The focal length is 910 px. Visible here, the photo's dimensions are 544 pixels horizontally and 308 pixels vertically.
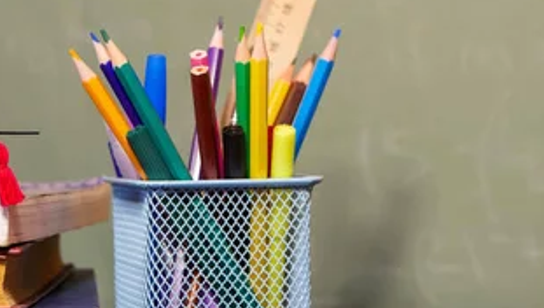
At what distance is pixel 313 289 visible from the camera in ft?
2.53

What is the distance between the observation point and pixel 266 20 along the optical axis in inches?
23.7

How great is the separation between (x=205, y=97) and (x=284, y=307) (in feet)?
0.43

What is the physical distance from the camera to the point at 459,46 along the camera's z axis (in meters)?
0.77

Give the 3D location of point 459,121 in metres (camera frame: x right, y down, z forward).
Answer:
(0.16, -0.03, 0.77)

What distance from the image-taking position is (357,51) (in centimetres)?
77

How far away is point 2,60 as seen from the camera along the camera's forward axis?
0.78 meters

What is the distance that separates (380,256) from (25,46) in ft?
1.15

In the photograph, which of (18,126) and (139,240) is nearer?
(139,240)

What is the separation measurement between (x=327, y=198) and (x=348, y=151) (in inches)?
1.7

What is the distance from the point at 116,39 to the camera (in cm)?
77

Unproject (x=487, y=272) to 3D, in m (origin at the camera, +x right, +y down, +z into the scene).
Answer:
(0.18, 0.10, 0.77)

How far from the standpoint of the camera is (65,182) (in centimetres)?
70

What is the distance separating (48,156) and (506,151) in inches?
15.4

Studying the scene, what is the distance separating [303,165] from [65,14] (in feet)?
0.79

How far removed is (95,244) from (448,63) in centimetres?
34

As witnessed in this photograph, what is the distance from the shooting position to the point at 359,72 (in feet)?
2.52

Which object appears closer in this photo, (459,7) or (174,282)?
(174,282)

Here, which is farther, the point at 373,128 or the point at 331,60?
the point at 373,128

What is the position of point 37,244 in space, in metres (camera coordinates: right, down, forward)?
(-0.15, 0.06, 0.57)

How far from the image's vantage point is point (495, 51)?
30.1 inches
